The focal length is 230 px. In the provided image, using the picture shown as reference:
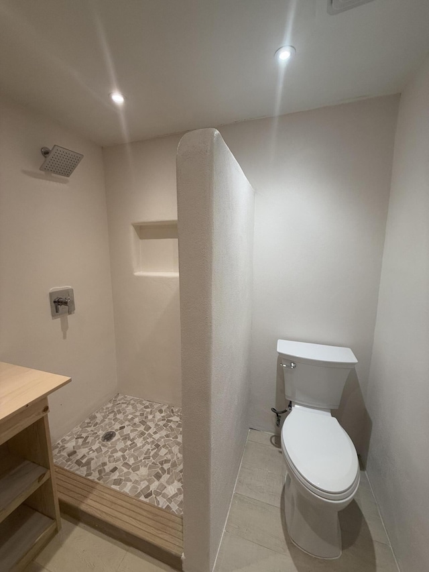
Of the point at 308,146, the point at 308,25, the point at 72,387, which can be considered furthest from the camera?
the point at 72,387

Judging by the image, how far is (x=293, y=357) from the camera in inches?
57.4

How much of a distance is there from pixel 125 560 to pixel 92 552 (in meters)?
0.17

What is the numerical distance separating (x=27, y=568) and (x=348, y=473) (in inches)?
60.1

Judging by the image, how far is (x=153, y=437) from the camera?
1.76m

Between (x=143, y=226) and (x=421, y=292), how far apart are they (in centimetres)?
191

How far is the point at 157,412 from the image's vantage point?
2031mm

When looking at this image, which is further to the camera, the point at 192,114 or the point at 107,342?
the point at 107,342

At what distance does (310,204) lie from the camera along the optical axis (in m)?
1.51

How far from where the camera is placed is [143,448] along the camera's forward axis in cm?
166

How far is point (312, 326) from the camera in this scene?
1.61 meters

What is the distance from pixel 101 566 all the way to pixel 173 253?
1819 mm

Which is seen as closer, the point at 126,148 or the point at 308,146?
the point at 308,146

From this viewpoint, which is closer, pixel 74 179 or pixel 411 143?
pixel 411 143

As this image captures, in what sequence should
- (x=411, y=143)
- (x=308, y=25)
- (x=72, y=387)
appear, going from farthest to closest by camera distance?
(x=72, y=387) → (x=411, y=143) → (x=308, y=25)

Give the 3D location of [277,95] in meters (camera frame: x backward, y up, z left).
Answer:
(-1.28, 1.06, -0.35)

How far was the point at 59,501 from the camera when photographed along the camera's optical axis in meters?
1.28

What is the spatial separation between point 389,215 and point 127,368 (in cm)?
236

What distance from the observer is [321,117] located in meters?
1.41

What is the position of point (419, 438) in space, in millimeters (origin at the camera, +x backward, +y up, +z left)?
(-960, -637, -856)

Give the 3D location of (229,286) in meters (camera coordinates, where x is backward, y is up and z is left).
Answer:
(-1.03, 0.00, -0.07)

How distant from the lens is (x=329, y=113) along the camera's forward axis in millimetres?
1395

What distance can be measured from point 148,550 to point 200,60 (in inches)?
90.6
